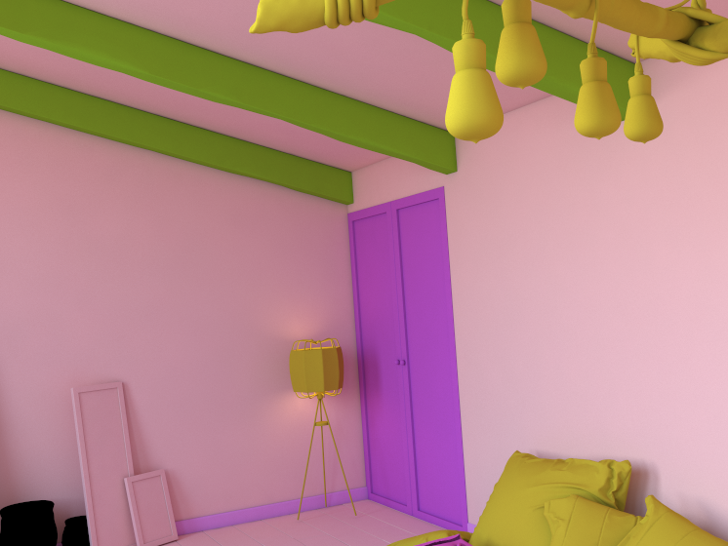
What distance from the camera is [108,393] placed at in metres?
6.78

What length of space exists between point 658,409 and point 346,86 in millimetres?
2792

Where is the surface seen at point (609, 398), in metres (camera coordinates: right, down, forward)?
(1.39, 0.71, 4.86)

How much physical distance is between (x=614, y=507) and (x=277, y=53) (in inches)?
128

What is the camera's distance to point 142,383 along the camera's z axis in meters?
6.97

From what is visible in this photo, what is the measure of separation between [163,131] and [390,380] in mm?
2768

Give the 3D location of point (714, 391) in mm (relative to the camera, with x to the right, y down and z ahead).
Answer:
(1721, 582, 4181)

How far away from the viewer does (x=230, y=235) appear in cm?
737

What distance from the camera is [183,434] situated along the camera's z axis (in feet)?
23.3

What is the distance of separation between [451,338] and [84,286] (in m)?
2.88

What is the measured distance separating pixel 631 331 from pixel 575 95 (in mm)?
1315

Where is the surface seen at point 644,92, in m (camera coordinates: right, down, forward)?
(0.73, -0.47, 2.24)

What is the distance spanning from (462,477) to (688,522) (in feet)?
7.93

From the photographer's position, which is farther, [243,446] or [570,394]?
[243,446]

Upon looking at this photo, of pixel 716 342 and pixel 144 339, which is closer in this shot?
pixel 716 342

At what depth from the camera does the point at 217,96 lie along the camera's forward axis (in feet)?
17.9

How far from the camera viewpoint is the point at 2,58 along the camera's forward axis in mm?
6304

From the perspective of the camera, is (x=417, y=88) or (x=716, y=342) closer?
(x=716, y=342)

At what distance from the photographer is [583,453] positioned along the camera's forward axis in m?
5.09

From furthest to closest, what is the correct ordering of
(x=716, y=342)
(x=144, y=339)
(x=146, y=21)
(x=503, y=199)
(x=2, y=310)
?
(x=144, y=339), (x=2, y=310), (x=503, y=199), (x=146, y=21), (x=716, y=342)

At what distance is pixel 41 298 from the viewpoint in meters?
6.68

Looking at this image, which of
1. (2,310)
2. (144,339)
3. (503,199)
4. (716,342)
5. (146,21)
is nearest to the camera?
(716,342)

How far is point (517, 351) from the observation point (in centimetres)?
563
